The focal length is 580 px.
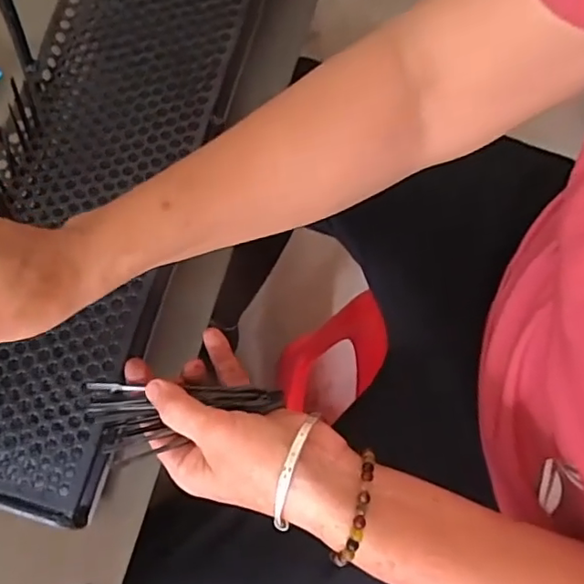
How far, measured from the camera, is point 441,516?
301 mm

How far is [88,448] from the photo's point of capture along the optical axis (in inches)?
13.22

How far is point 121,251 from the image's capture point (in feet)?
0.944

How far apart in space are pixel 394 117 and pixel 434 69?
0.094 ft

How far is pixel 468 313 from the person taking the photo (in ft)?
1.656

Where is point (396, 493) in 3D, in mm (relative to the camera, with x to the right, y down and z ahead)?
(50, 106, 299)

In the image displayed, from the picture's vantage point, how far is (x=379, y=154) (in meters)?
0.358

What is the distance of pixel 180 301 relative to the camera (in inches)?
18.09

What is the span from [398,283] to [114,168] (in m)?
0.255

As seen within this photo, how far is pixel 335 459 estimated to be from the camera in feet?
0.977

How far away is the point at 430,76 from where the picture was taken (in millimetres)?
335

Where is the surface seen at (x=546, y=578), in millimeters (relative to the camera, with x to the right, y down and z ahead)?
(121, 143, 296)

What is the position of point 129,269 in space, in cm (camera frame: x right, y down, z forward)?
(-8.8, -1.0, 29.7)

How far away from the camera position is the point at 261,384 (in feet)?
3.310

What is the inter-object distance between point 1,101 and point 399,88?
36.4 cm
